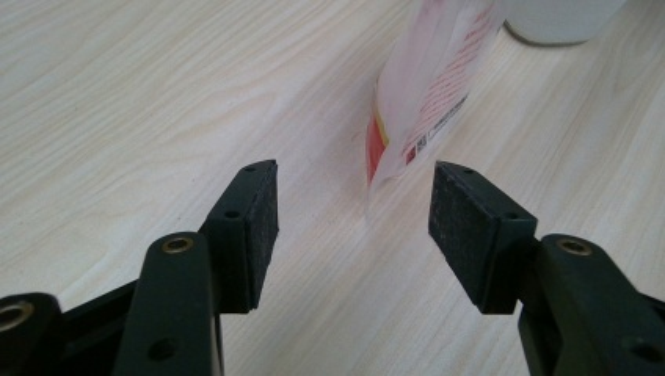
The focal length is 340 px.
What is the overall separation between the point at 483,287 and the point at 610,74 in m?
0.252

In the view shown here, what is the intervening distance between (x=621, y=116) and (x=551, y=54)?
6.5cm

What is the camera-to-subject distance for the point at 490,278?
82 millimetres

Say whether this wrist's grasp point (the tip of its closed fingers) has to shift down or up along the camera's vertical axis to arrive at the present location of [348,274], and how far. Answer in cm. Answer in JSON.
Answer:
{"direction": "down", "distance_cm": 3.5}

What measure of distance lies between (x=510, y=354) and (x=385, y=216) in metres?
0.086

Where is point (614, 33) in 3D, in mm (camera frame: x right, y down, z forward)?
(219, -121, 263)

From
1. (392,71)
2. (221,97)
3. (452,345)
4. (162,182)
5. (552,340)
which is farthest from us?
(221,97)

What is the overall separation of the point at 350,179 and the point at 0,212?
17.7 centimetres

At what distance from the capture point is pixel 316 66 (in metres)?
0.227

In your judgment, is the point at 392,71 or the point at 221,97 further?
the point at 221,97

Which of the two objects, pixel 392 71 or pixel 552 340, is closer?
pixel 552 340

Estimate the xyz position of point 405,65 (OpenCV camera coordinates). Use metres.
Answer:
(0.025, -0.043, 0.119)

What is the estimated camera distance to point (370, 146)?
0.146 meters

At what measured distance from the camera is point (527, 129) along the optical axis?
0.215 meters

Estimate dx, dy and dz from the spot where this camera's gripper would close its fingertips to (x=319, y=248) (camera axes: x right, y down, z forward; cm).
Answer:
(-1.6, 2.3, 5.8)

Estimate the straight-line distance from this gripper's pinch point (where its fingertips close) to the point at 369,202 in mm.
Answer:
68

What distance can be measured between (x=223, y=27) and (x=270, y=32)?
0.108ft

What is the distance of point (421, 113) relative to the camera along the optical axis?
13.4 cm

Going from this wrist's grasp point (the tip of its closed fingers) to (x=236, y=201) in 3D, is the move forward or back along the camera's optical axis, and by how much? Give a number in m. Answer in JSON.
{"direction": "back", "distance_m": 0.030}

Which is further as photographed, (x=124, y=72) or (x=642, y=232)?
(x=124, y=72)

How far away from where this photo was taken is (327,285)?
0.538 feet

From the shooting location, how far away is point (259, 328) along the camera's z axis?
15.3 cm

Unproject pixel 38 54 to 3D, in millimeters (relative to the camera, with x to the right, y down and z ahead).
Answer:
(-187, -85, 215)

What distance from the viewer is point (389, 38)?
24.4cm

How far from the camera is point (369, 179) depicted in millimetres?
165

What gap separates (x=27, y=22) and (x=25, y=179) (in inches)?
4.88

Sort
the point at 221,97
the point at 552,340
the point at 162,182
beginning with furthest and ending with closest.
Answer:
the point at 221,97 > the point at 162,182 > the point at 552,340
